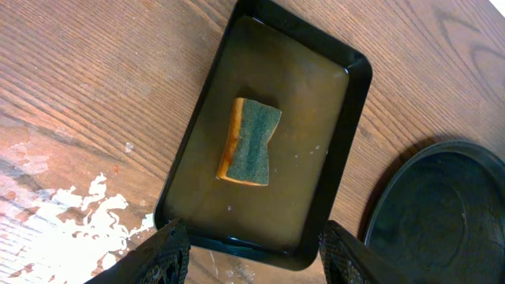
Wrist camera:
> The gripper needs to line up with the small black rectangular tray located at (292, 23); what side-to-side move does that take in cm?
Just about 4.4 centimetres to the right.
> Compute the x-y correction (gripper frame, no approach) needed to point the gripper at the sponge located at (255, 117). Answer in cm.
You'd move 0.1 centimetres to the right and 2.7 centimetres down.
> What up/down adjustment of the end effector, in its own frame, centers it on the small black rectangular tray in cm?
Roughly 6.6 centimetres up.
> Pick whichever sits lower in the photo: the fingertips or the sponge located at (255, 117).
In the photo, the fingertips appear lower than the sponge located at (255, 117).
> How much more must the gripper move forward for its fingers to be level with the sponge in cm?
About 19.3 centimetres along the axis.
